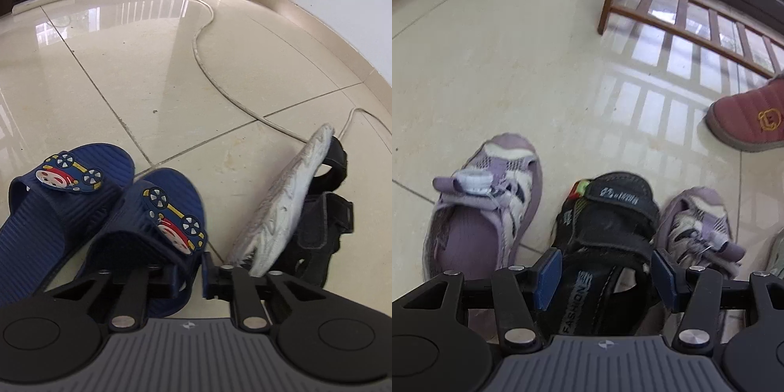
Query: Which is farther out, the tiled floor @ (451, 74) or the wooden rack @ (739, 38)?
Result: the wooden rack
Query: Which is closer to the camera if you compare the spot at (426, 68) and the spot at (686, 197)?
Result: the spot at (686, 197)
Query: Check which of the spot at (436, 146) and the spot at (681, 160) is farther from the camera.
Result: the spot at (681, 160)
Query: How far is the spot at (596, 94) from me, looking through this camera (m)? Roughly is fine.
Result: approx. 0.38 metres
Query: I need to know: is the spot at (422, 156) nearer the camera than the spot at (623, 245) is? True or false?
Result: false
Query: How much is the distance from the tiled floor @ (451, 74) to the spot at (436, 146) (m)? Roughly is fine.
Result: approx. 0.13 metres
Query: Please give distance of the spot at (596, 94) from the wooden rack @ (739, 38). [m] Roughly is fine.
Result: approx. 0.37 metres
